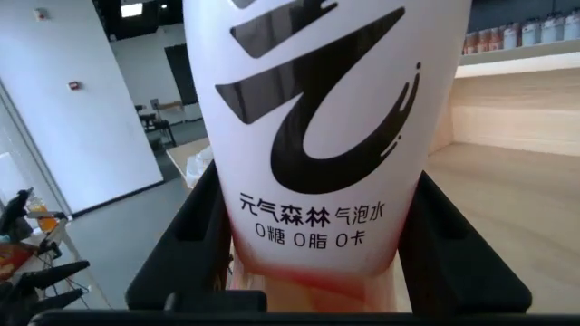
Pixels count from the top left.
Roughly how far is the spot at [316, 295] from the spot at [556, 301] in the actual scene, in cm? 29 cm
How far away does the spot at [316, 295] sit from the point where this was shot, in cm? 9 cm
Estimate the distance that separates the spot at [425, 249] and the spot at [520, 40]. (in cm) 210 cm
How far is the spot at [364, 229] from the spot at [332, 236], in cm? 1 cm
